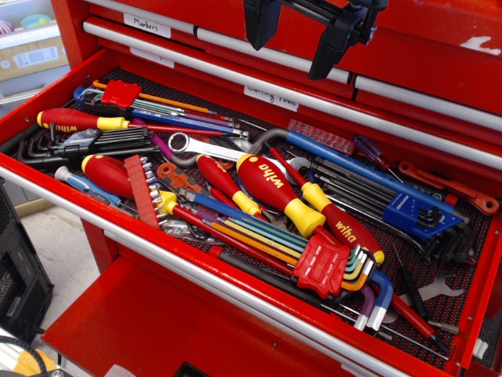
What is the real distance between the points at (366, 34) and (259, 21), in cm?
7.8
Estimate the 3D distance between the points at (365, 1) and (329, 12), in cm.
2.7
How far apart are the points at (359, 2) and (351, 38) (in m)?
0.025
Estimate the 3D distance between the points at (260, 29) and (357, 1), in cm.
8.2
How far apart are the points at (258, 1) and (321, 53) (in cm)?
5.4
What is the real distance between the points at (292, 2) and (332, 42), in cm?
3.9
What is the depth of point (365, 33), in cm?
28.9
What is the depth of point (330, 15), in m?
0.296
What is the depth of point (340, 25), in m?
0.286
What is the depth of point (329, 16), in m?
0.297
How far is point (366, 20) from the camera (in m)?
0.286
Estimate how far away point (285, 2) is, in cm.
30.9
